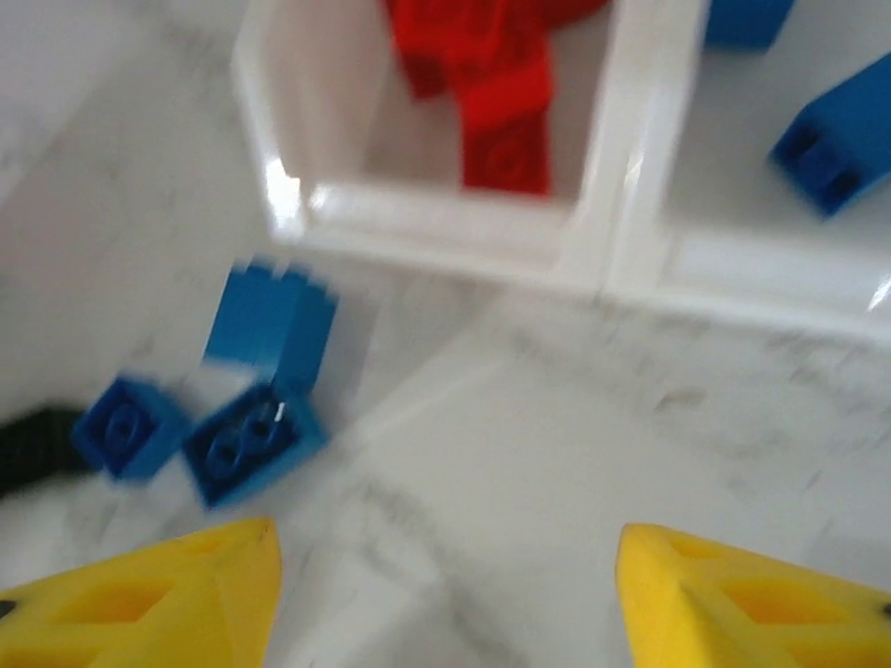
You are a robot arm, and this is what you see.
Rotate this picture by 180°. Which side is the blue lego at pixel 833,152 on relative to the red lego at pixel 506,159, right or left?
A: right
B: left
Answer: B
If a waterline drawn on the image rose steadily from its bottom edge, which of the smaller blue brick at pixel 134,427 or the red lego at pixel 506,159 would it reach last?
A: the red lego
B: the smaller blue brick
Answer: A
In Hebrew reading order, which of the smaller blue brick at pixel 134,427 or the red lego at pixel 506,159 would be read last?
A: the smaller blue brick
B: the red lego
Answer: A
To slide the smaller blue brick at pixel 134,427 away from the blue lego at pixel 833,152, which way should I push it, left or right, from the camera's view?
A: left
B: right
Answer: A
